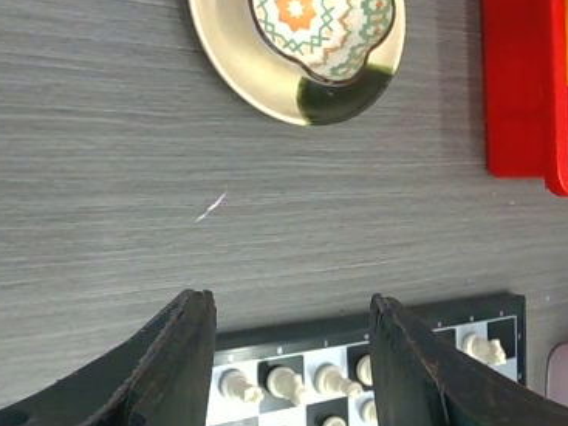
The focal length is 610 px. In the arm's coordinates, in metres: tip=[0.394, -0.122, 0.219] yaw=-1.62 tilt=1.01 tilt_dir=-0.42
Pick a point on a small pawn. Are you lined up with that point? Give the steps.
Small pawn: pixel (330, 383)
Where the gripper would land if it went straight down: (102, 279)
Offset right in the picture ≈ 0.134 m
Offset up in the picture ≈ -0.066 m
Picture right, in the arm's axes = (cos(yaw), sin(yaw)) = (cos(-1.62), sin(-1.62)) = (-0.049, -0.999)
Picture up, in the arm's axes = (-sin(yaw), cos(yaw)) = (0.999, -0.049)
Move = offset right × picture right + offset up × picture up = 0.134 × (-0.049, -0.999) + (-0.066) × (0.999, -0.049) = (-0.073, -0.131) m
Target = tip + move = (0.394, -0.122) + (-0.073, -0.131) = (0.321, -0.253) m
Length of the move = √((-0.073)² + (-0.131)²) = 0.150 m
Lined up (within 0.02 m)? 0.150 ≥ 0.02, so no
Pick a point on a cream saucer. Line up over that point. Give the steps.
Cream saucer: pixel (262, 78)
Where the gripper would land if it went straight down: (102, 279)
Offset right in the picture ≈ 0.088 m
Offset up in the picture ≈ 0.117 m
Picture right, in the arm's axes = (cos(yaw), sin(yaw)) = (cos(-1.62), sin(-1.62)) = (-0.049, -0.999)
Picture up, in the arm's axes = (-sin(yaw), cos(yaw)) = (0.999, -0.049)
Move = offset right × picture right + offset up × picture up = 0.088 × (-0.049, -0.999) + 0.117 × (0.999, -0.049) = (0.113, -0.094) m
Target = tip + move = (0.394, -0.122) + (0.113, -0.094) = (0.507, -0.216) m
Length of the move = √(0.113² + (-0.094)²) = 0.147 m
Lined up before the move (within 0.02 m)? 0.147 ≥ 0.02, so no
